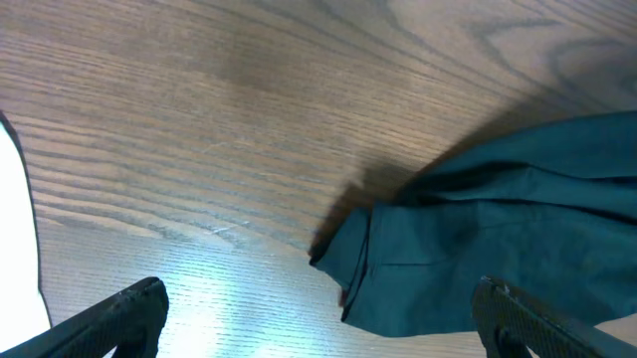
Question: Suppose someone pokes the black garment seen at (519, 214) so it slides right in the picture; does it go toward the centre or away from the centre of the frame?
Answer: away from the centre

Question: Would cropping away the right half of the photo leave the part of the white garment seen at (23, 309) in it?
Answer: yes

